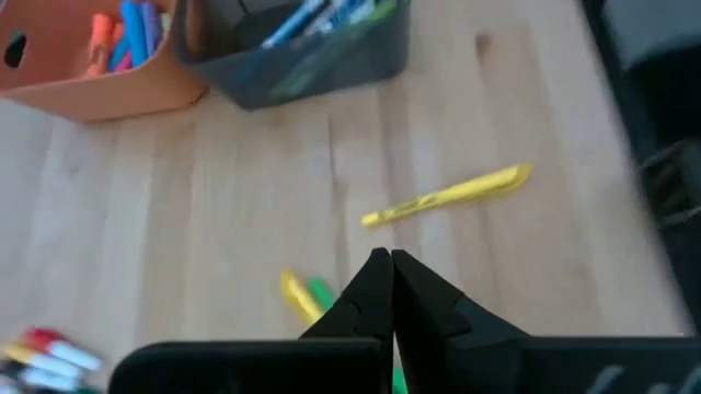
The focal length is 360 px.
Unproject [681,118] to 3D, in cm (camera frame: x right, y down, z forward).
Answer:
(23.9, -6.0, 25.6)

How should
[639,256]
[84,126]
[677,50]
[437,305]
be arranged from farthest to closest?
[84,126], [677,50], [639,256], [437,305]

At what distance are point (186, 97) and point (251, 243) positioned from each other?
0.16 meters

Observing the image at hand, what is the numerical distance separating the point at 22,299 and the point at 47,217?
3.23 inches

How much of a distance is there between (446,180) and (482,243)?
5.7 centimetres

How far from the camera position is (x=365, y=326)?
62 mm

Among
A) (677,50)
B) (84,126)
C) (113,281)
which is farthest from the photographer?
(84,126)

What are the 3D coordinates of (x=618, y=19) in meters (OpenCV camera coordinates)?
(0.219, -0.150, 0.290)

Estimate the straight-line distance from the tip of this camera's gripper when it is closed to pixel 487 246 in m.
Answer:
0.18

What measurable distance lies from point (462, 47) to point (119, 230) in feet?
1.19

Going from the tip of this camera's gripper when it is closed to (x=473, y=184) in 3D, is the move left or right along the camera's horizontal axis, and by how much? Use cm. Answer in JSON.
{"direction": "right", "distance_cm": 8.2}

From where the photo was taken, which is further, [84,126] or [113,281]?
[84,126]

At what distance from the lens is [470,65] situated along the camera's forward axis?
1.011 feet

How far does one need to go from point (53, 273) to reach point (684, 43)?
1.914 feet

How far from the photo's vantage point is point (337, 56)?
0.29m

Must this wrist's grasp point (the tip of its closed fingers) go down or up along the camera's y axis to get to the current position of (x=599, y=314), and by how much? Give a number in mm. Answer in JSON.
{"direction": "down", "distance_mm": 57}

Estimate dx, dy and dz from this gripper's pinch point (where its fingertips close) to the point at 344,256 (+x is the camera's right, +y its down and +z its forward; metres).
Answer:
(-0.017, 0.025, 0.173)

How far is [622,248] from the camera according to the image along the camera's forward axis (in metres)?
0.24

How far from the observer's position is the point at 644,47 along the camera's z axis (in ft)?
0.91

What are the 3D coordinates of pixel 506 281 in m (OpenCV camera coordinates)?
(0.109, 0.058, 0.252)

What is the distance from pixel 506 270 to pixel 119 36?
0.47 metres

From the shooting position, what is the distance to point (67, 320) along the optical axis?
1.051ft

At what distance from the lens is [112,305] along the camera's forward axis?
0.31m

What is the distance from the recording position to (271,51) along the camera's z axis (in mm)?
272

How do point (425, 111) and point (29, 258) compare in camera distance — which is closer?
point (425, 111)

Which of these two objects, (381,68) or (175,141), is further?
(175,141)

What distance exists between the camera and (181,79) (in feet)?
1.07
